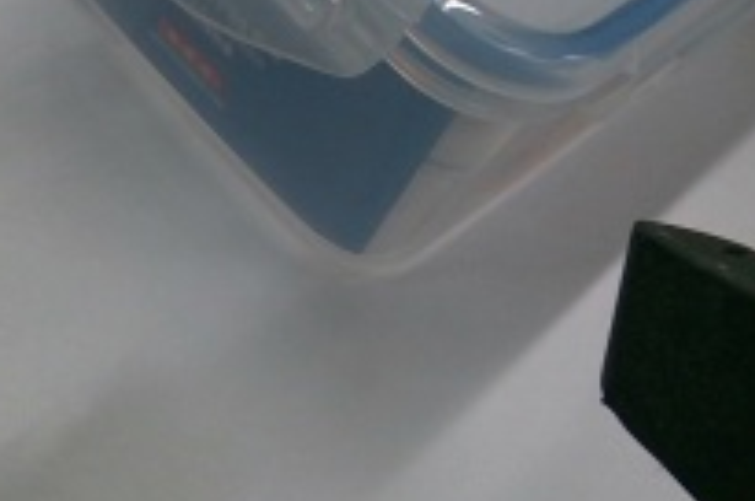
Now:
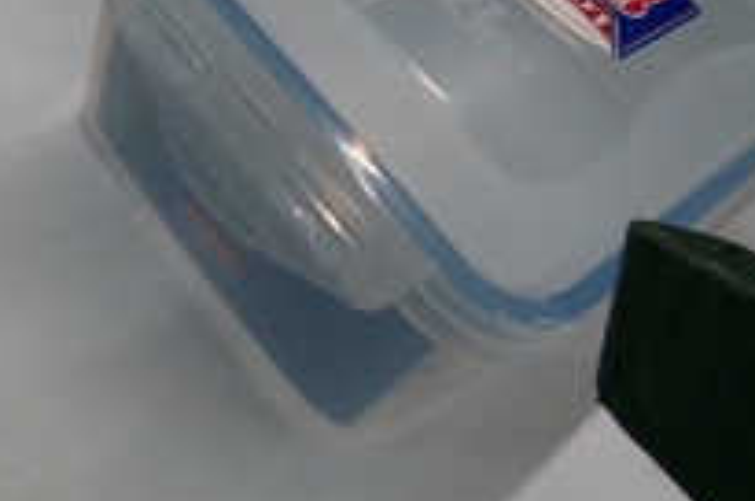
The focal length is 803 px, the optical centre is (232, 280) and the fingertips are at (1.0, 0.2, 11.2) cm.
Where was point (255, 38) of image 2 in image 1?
out of view
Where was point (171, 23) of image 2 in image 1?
out of view
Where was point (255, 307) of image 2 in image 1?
[247, 129]
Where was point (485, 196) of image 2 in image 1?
out of view
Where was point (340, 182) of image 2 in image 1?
out of view
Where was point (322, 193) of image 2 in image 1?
out of view
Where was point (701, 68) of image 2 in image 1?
out of view
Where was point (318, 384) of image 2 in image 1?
[325, 207]
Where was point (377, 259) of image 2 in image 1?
[361, 7]
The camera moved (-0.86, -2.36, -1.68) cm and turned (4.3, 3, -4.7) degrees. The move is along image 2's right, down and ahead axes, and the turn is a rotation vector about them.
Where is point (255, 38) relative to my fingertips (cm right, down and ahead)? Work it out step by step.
Same point in image 1: out of view, so can't triangulate
Depth ~ 13.6 cm
Right of the camera = (x - centre x) * depth / focal length = (255 - 232) * 13.6 / 803 = 0.4 cm
Down from the camera = (y - centre y) * depth / focal length = (38 - 280) * 13.6 / 803 = -4.1 cm
From the fingertips = (right, down, depth) - fingertips = (0.4, -4.1, 13.6) - (1.0, 0.2, 11.2) = (-0.6, -4.3, 2.4) cm
Between the fingers? no
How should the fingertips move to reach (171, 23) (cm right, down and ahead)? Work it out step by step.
Same point in image 1: out of view, so can't triangulate
Depth ~ 14.3 cm
Right of the camera = (x - centre x) * depth / focal length = (171 - 232) * 14.3 / 803 = -1.1 cm
Down from the camera = (y - centre y) * depth / focal length = (23 - 280) * 14.3 / 803 = -4.6 cm
From the fingertips = (right, down, depth) - fingertips = (-1.1, -4.6, 14.3) - (1.0, 0.2, 11.2) = (-2.1, -4.8, 3.1) cm
Between the fingers? no
